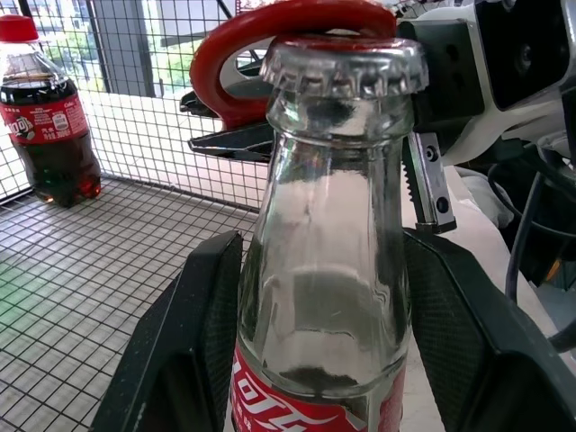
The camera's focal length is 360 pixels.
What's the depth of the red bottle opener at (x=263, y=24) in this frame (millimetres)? 69
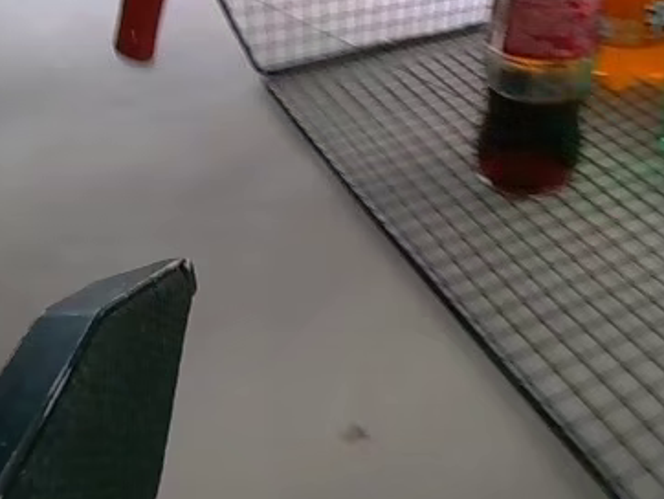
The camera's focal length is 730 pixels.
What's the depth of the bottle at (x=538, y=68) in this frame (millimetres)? 316
